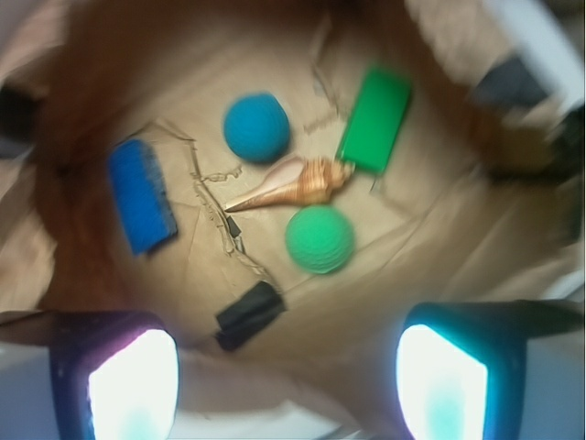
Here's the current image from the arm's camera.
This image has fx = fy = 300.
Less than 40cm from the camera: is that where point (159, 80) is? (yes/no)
yes

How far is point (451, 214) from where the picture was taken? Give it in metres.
0.180m

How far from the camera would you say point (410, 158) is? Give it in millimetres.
198mm

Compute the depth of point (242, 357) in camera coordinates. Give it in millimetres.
206mm

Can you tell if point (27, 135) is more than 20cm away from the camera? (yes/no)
no

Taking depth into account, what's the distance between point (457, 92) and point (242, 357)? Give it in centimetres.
22.5cm

